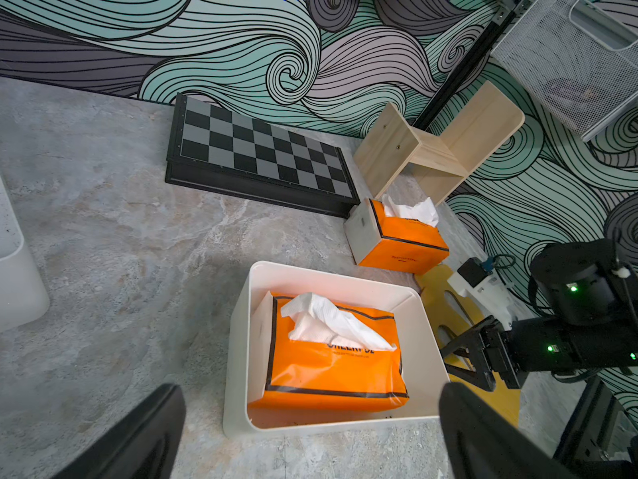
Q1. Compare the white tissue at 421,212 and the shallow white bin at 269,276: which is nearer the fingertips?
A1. It's the shallow white bin that's closer.

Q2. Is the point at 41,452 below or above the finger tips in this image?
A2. The point at 41,452 appears below the finger tips in the image.

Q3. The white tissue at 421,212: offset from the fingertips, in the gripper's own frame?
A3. In the end effector's frame, the offset from the fingertips to the white tissue at 421,212 is 183 mm right, 70 mm down and 360 mm forward.

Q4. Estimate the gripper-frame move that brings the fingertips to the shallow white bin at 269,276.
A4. Shift 42 mm left, 61 mm down and 165 mm forward.

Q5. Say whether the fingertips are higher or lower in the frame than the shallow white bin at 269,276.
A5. In the frame, the fingertips appear lower than the shallow white bin at 269,276.

